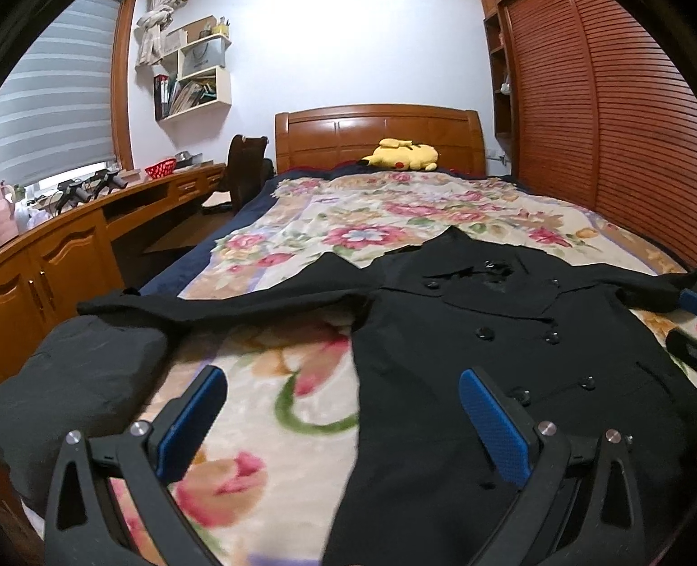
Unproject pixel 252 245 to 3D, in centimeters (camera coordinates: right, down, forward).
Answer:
(-25.1, -9.9, 69.2)

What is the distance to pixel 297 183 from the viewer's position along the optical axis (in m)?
1.467

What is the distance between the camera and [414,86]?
1588 mm

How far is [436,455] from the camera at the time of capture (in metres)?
0.174

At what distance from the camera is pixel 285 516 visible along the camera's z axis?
0.466ft

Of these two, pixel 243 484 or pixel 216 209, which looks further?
pixel 216 209

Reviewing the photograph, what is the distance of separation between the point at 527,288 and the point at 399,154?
1.386 metres

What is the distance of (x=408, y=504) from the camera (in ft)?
0.451

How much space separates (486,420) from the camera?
0.080 meters

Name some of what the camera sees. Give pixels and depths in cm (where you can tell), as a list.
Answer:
- flowered bedspread (391,214): 87.4 cm
- black double-breasted coat (505,350): 28.0 cm
- dark folded garment (76,385)
- yellow plush toy (400,156): 152.8 cm

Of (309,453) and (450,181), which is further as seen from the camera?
(450,181)

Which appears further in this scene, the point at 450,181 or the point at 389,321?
the point at 450,181

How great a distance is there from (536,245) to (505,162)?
1690 mm

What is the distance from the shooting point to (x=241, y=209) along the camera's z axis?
1129 mm

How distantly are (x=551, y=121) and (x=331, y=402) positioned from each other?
1659 millimetres

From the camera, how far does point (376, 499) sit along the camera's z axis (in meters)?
0.142

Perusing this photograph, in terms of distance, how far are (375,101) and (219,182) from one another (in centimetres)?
124.1

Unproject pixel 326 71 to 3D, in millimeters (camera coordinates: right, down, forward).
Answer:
(-147, -1500, 1543)
